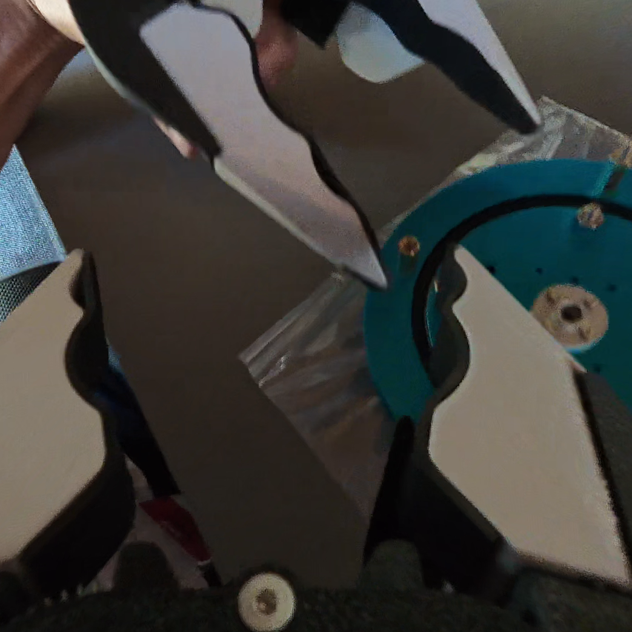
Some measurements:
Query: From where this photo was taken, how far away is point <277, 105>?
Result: Its depth is about 24.7cm.
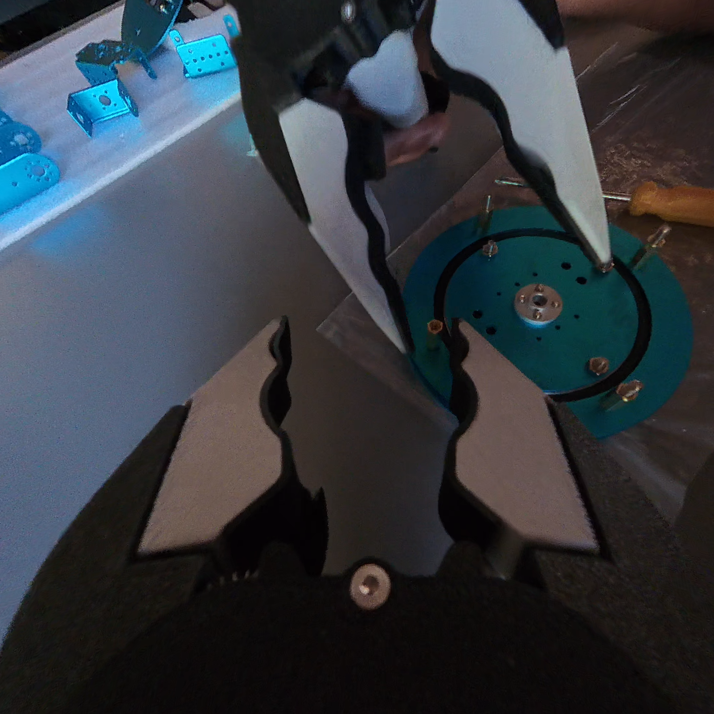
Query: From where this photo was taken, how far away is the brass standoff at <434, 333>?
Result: Its depth is about 15.6cm.
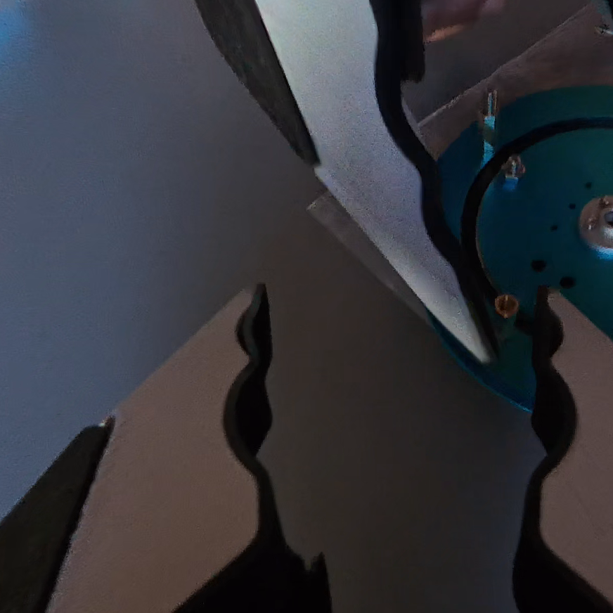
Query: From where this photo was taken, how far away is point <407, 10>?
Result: Its depth is about 15.3cm.
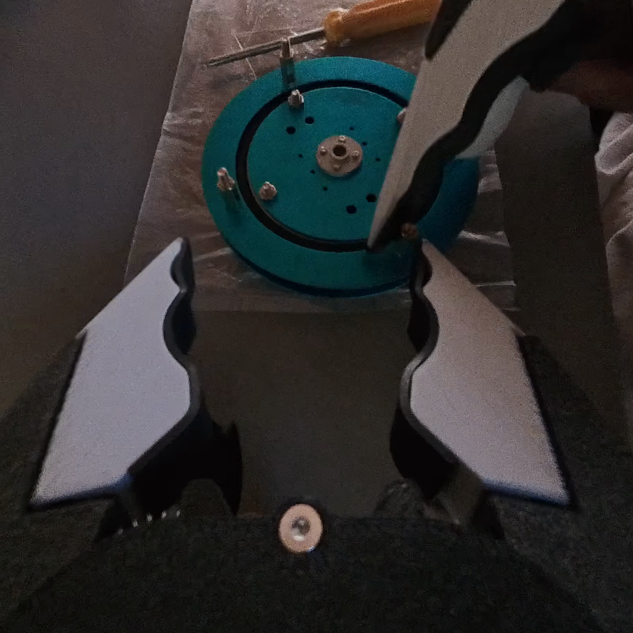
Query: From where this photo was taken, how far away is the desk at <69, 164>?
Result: Its depth is about 19.6cm.
